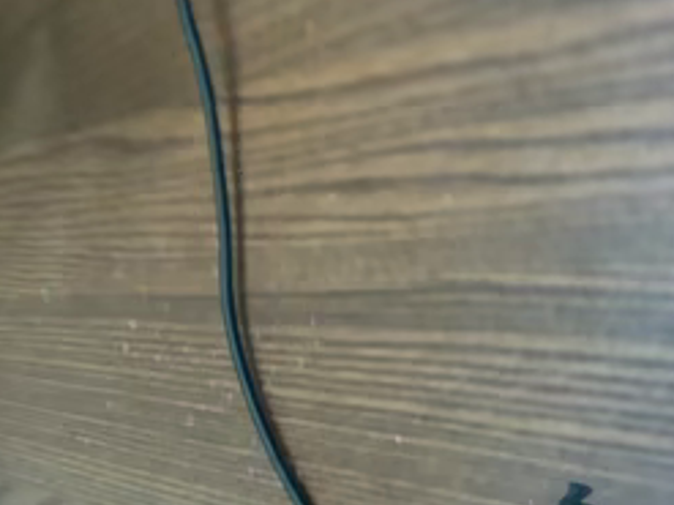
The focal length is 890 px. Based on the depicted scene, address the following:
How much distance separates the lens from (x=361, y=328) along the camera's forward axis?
28.2 centimetres

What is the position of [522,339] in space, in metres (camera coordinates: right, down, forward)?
(0.047, 0.023, 0.249)

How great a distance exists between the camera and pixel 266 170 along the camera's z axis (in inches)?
12.09

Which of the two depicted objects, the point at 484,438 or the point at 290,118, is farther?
the point at 290,118

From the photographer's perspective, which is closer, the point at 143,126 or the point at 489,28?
the point at 489,28

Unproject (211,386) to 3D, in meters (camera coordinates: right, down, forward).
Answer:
(-0.046, 0.049, 0.324)

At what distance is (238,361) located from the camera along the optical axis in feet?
1.014

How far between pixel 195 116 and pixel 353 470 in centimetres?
14.0

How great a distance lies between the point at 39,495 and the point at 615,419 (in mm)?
272

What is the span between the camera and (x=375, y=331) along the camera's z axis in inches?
10.98

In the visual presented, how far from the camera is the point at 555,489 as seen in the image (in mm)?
244

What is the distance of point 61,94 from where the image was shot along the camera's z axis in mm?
386

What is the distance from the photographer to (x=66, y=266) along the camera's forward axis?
382 millimetres

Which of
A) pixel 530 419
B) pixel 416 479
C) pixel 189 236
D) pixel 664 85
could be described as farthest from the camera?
pixel 189 236

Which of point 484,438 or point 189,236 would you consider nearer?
point 484,438

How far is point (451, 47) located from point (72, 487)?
0.822ft

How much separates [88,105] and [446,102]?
0.175 meters

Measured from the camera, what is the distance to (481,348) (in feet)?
0.842

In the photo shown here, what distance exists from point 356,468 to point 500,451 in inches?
1.96

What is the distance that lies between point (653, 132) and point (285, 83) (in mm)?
120

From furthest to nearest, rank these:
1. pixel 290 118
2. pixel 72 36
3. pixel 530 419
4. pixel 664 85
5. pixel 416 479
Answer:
pixel 72 36
pixel 290 118
pixel 416 479
pixel 530 419
pixel 664 85

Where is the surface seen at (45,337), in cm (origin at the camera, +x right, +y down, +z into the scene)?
(-13.5, 4.0, 39.4)

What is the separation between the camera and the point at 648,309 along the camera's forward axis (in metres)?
0.230
